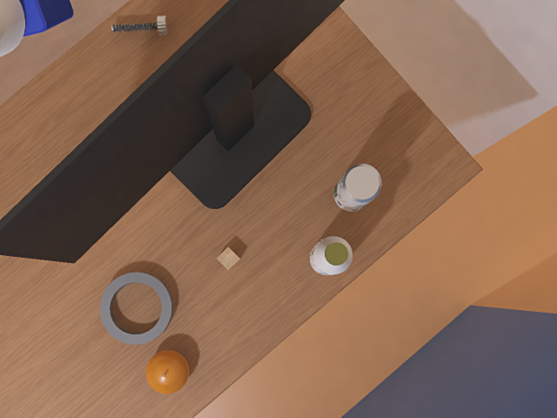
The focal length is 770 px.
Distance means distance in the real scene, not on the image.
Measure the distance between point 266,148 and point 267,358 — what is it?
965 mm

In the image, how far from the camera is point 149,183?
1.042 meters

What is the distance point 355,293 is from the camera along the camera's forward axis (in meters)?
2.026

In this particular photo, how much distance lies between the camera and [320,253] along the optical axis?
1036 millimetres

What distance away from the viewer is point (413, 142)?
46.54 inches

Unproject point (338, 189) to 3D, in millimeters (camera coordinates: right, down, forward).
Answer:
(84, -28, 1100)

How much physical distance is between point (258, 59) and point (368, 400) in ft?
3.905

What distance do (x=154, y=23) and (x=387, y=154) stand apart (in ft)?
1.332

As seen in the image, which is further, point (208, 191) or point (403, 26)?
point (403, 26)

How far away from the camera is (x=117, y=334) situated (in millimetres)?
1121

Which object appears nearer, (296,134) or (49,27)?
(49,27)

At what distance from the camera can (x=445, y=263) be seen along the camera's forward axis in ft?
6.687

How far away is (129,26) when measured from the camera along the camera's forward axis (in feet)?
3.841

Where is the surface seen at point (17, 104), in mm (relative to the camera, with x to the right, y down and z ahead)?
(-398, -159, 1176)

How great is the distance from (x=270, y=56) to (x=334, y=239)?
25.7 centimetres

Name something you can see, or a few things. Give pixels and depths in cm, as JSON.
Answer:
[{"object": "cube", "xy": [228, 259], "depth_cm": 113.5}, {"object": "monitor", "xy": [172, 130], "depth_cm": 91.6}, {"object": "bolt", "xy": [145, 26], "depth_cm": 117.2}, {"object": "can", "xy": [358, 187], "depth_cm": 103.8}]

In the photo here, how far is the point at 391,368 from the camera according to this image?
6.591 feet
